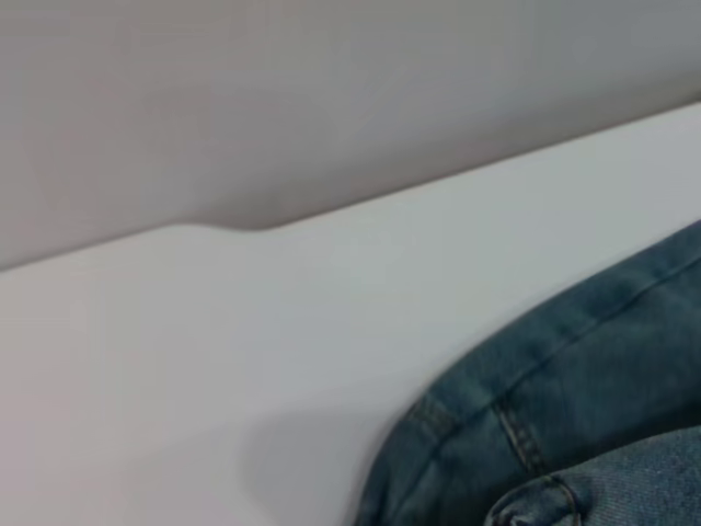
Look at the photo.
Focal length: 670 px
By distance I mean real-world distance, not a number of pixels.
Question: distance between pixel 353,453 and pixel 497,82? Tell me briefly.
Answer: As the crow flies, pixel 353,453 to pixel 497,82 is 22.0 centimeters.

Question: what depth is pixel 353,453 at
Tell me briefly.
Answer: Pixel 353,453 is at a depth of 29.8 centimeters.

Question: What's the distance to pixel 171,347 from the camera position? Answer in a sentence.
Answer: The estimated depth of pixel 171,347 from the camera is 33.1 centimeters.

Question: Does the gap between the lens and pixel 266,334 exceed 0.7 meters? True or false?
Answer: False.

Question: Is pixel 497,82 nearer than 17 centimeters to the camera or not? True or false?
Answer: False.

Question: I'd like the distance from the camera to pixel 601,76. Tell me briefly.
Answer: Pixel 601,76 sits 40.7 centimeters from the camera.

